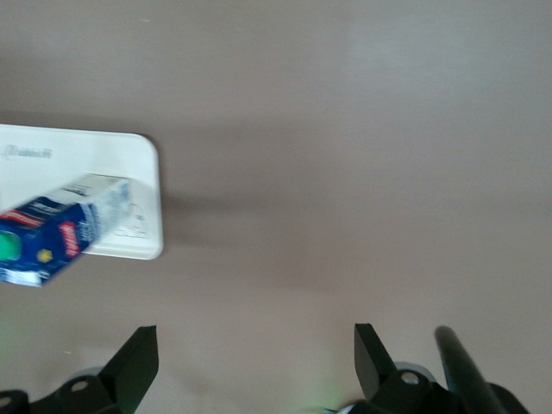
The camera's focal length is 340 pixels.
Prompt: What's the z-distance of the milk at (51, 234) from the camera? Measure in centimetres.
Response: 39.7 centimetres.

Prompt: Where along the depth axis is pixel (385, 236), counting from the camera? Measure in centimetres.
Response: 53.9 centimetres.

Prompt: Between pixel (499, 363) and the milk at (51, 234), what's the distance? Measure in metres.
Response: 0.743 metres.

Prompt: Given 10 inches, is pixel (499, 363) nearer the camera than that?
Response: No.

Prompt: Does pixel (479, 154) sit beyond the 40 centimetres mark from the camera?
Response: Yes.

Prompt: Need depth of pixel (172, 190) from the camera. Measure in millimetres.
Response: 552 millimetres.

